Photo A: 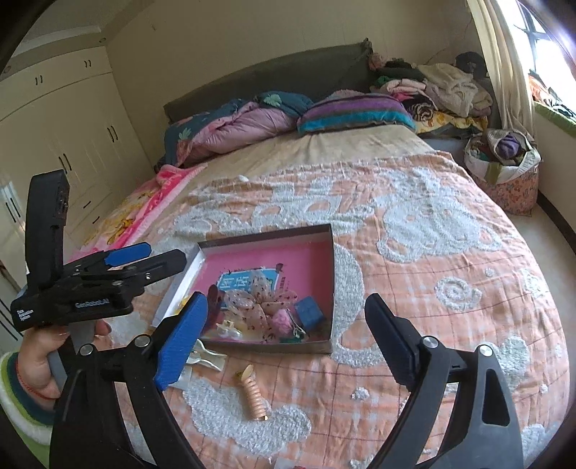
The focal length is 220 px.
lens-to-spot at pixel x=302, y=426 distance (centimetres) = 18.6
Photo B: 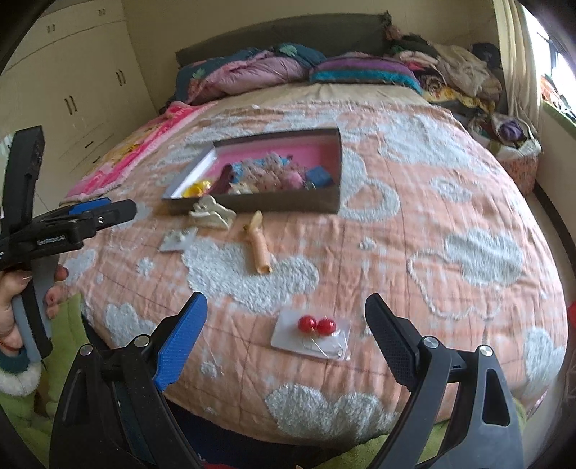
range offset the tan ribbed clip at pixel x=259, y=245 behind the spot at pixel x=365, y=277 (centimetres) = 4.6
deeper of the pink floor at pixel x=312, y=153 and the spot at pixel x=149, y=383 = pink floor at pixel x=312, y=153
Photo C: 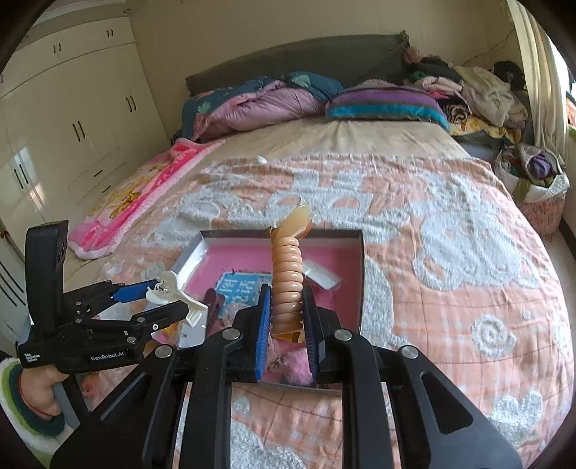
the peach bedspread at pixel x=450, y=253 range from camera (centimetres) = 27.8
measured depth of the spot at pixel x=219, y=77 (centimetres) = 167.0
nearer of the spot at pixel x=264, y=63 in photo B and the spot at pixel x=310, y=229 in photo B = spot at pixel x=310, y=229 in photo B
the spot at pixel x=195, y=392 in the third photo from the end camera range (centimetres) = 24.0
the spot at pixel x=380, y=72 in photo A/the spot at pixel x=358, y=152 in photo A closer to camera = spot at pixel x=358, y=152 in photo A
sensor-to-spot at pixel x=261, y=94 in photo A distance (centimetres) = 119.7
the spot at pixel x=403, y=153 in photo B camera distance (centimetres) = 37.3
